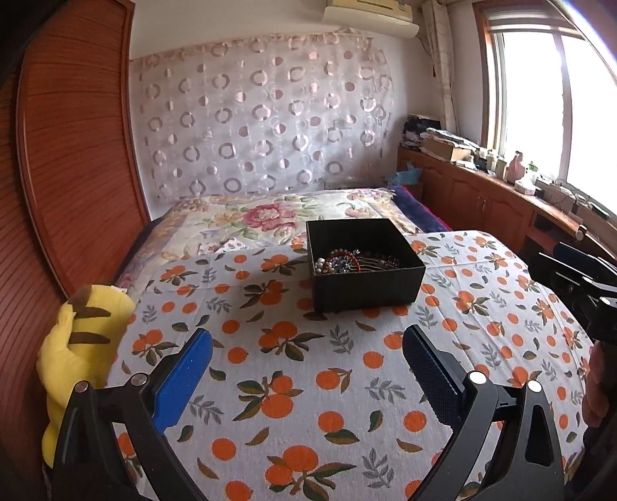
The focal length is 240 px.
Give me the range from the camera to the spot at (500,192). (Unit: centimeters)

102.9 centimeters.

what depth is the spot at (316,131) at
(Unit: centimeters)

185.3 centimeters.

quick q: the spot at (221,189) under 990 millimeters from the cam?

No.

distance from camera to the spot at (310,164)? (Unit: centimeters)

201.4 centimeters.

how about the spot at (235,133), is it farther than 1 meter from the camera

Yes.

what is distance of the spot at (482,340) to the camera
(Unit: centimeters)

21.3 centimeters.

